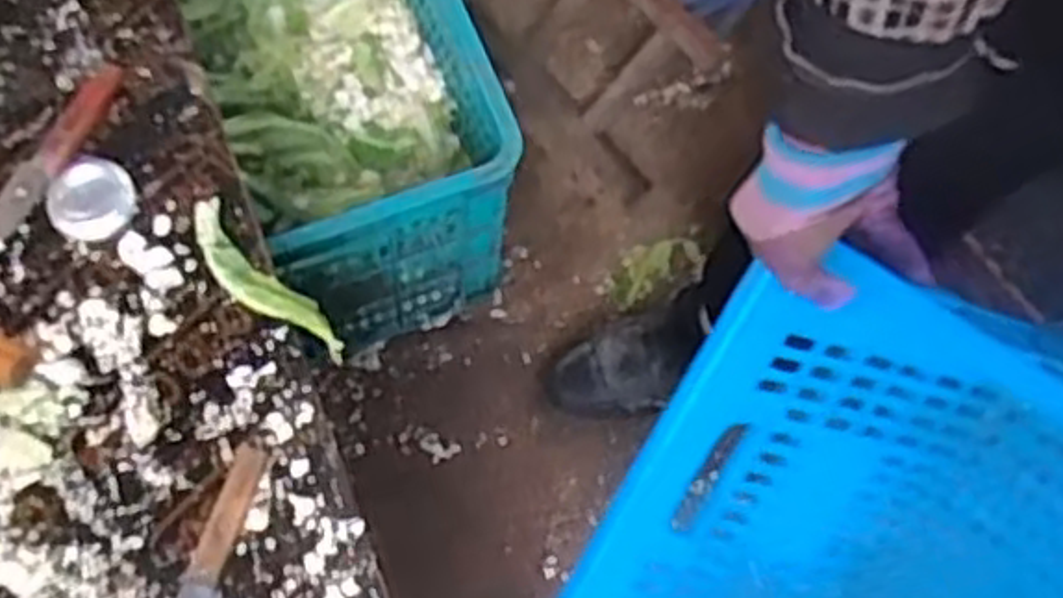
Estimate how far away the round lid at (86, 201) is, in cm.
85.5
